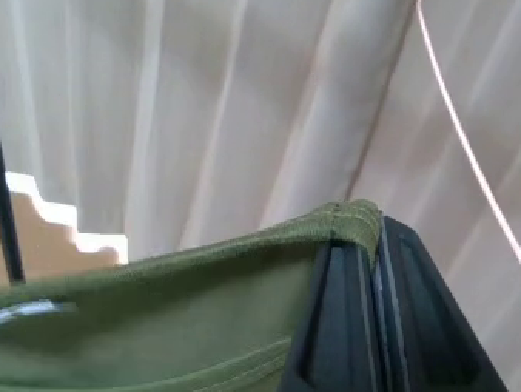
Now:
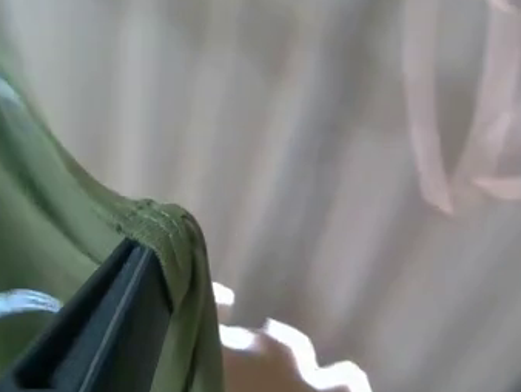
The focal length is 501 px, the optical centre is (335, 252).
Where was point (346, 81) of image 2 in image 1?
[356, 122]
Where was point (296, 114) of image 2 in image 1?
[305, 157]
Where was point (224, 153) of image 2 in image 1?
[228, 192]
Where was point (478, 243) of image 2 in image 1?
[496, 288]
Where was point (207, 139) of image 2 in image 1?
[211, 178]
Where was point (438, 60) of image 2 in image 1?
[454, 104]
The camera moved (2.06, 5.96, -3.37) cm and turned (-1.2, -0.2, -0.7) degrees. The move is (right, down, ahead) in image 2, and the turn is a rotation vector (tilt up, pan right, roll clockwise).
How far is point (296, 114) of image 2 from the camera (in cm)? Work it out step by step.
Same point in image 1: (305, 157)
Lens distortion: small
Without the rotation = (305, 157) rotated by (1.2, 0.2, 0.7) degrees = (308, 146)
Disparity in y = 146 − 114 = 32 px
Pixels from centre = 146 − 252 = -106 px
Depth = (focal length × move down − pixels from centre × move ahead) ÷ disparity = (501 × 5.96 − (-106) × (-3.37)) ÷ 32 = (2985.96 − 357.22) ÷ 32 = 2628.74 ÷ 32 = 82.1 cm
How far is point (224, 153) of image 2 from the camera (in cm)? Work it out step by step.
Same point in image 1: (228, 192)
Lens distortion: small
Without the rotation = (228, 192) rotated by (1.2, 0.2, 0.7) degrees = (230, 180)
Disparity in y = 180 − 153 = 27 px
Pixels from centre = 180 − 252 = -72 px
Depth = (focal length × move down − pixels from centre × move ahead) ÷ disparity = (501 × 5.96 − (-72) × (-3.37)) ÷ 27 = (2985.96 − 242.64) ÷ 27 = 2743.32 ÷ 27 = 101.6 cm
